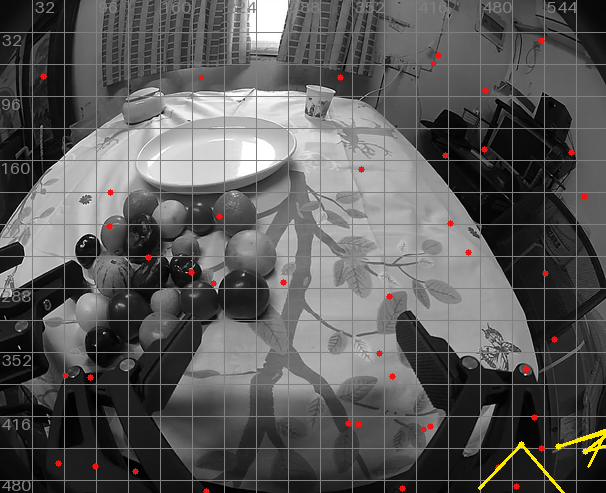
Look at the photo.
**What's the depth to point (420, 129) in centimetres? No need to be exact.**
Looks like 117 cm.

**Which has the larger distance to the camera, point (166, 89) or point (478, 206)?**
I'd go with point (166, 89).

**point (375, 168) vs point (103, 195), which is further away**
It would be point (375, 168).

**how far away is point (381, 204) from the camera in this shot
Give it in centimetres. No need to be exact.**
About 30 cm.

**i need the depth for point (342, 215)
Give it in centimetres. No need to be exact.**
It's roughly 28 cm from the lens.

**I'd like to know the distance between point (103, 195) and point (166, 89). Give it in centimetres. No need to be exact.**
Roughly 117 cm.

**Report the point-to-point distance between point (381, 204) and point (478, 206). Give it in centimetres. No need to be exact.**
Somewhere around 75 cm.

